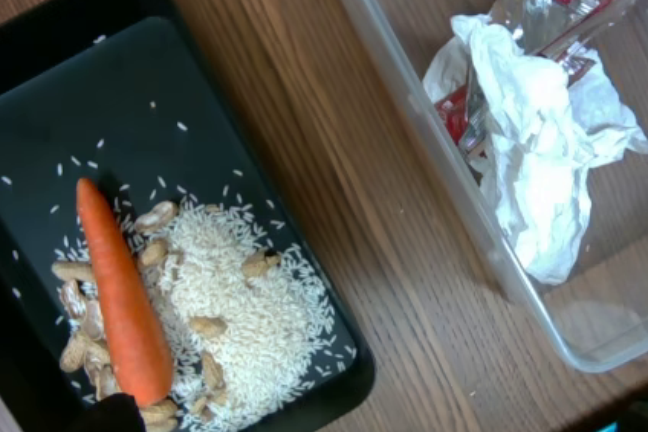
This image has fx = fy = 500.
Is the carrot closer to the left or right edge of the photo?
left
Relative to the carrot, is steering to the right a move away from or toward it?
away from
